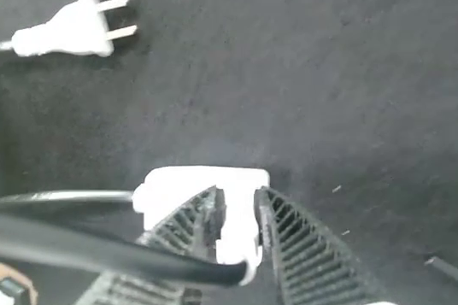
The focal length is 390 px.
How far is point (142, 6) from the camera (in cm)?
17.3
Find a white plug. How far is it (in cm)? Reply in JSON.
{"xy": [77, 31], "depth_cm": 16.5}
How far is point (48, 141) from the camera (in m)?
0.183
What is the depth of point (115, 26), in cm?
17.5
